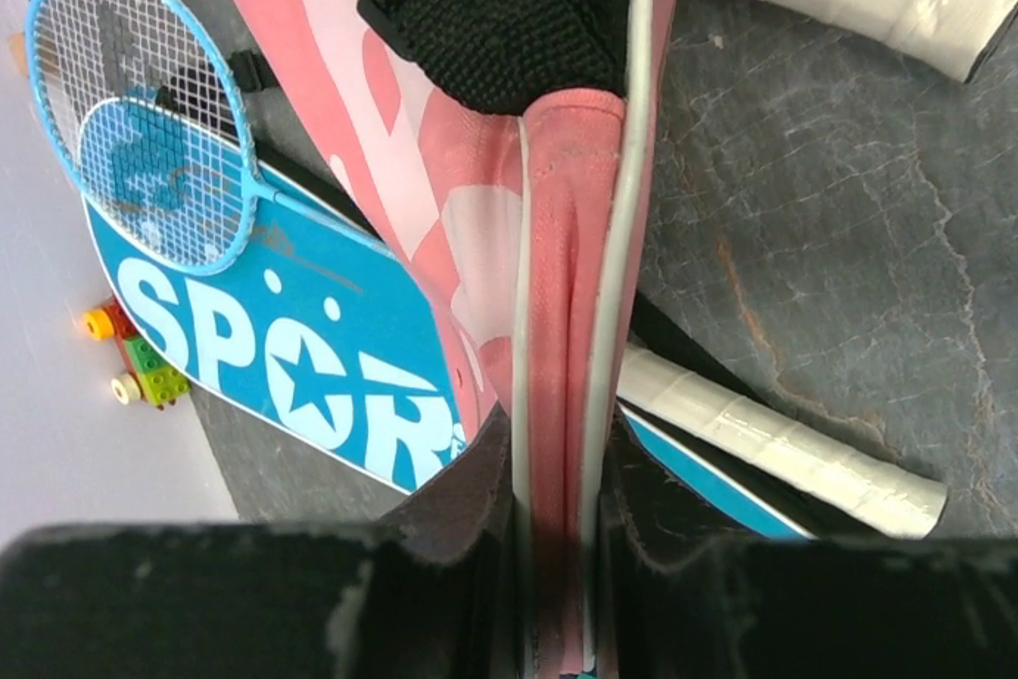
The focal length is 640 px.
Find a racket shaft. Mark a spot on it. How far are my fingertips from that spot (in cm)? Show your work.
Where the fingertips would meet: pixel (561, 407), depth ≈ 14.9 cm
Racket shaft: pixel (892, 498), depth ≈ 26.0 cm
Ahead = object depth - fingertip depth = 26.0 - 14.9 = 11.1 cm
Right of the fingertips ≈ 13.4 cm
Down from the fingertips ≈ 5.1 cm
Total distance = √(ahead² + right² + down²) = √(11.1² + 13.4² + 5.1²) = 18.1 cm
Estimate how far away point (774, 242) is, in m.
0.27
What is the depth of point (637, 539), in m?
0.07
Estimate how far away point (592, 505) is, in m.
0.09
